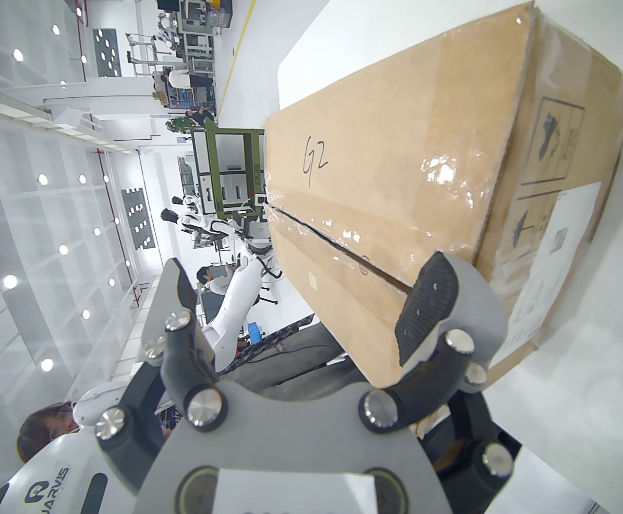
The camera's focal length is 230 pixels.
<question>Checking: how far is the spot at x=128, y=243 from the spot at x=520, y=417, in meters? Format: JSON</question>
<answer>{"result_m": 7.54}</answer>
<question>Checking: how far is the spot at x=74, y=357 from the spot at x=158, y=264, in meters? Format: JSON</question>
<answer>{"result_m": 2.66}</answer>
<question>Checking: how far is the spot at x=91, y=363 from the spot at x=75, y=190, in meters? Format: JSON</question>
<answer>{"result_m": 3.66}</answer>
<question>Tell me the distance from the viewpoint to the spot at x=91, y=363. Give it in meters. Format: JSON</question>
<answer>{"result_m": 4.35}</answer>
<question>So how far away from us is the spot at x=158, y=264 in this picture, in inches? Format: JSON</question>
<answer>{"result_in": 242}</answer>
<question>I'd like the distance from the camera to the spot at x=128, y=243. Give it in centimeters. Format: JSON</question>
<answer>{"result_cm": 601}</answer>
